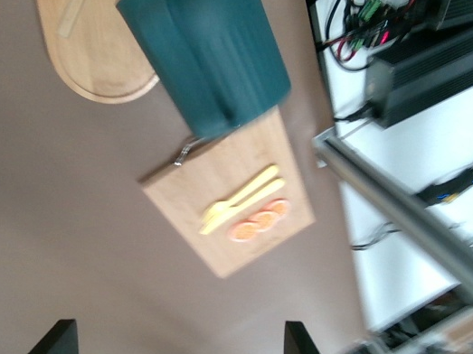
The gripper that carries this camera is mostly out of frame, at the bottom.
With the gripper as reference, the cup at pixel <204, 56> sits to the right.
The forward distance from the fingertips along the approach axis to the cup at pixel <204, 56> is 0.063 m.
